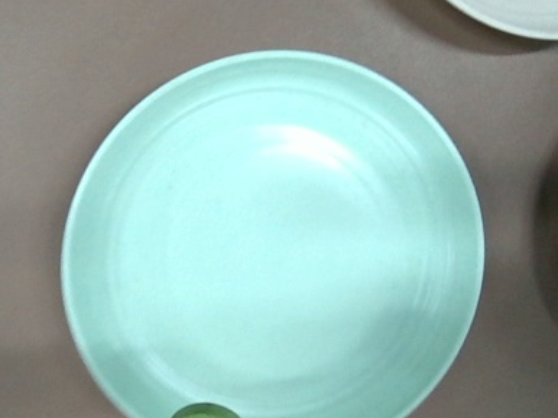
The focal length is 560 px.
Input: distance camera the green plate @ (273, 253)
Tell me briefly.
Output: 28.3 cm from the camera.
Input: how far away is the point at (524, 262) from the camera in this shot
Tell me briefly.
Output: 31.0 cm, roughly.
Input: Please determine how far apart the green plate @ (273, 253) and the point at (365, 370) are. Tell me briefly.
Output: About 8.0 cm, straight-line.
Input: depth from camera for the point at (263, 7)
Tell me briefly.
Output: 27.3 cm from the camera.
